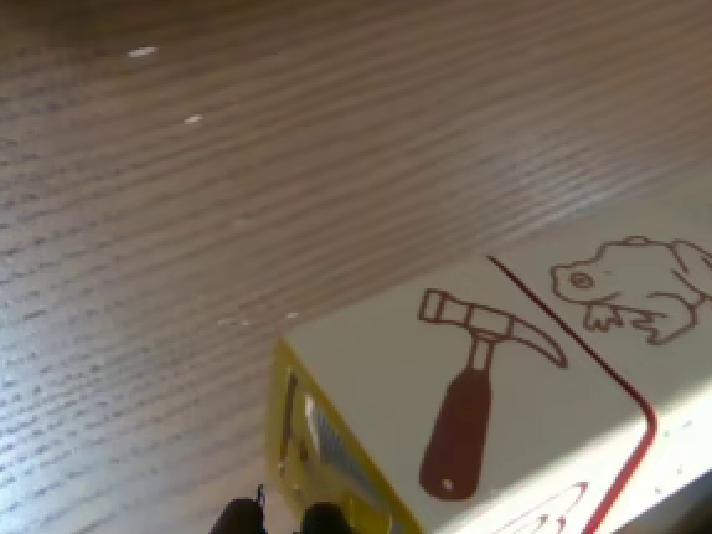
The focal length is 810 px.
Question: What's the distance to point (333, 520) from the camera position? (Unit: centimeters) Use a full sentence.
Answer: In this image, the depth of point (333, 520) is roughly 8.6 centimeters.

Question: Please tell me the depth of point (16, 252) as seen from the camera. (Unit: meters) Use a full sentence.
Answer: Along the camera's viewing axis, point (16, 252) is 0.147 meters out.

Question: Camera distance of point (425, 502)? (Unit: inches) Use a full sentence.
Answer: The range from the camera to point (425, 502) is 3.3 inches.

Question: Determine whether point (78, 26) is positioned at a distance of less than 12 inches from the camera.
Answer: Yes

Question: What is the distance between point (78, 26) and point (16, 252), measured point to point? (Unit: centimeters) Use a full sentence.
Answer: The segment joining point (78, 26) and point (16, 252) has a length of 4.3 centimeters.

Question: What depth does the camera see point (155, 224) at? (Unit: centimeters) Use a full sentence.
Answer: The estimated depth of point (155, 224) from the camera is 16.4 centimeters.

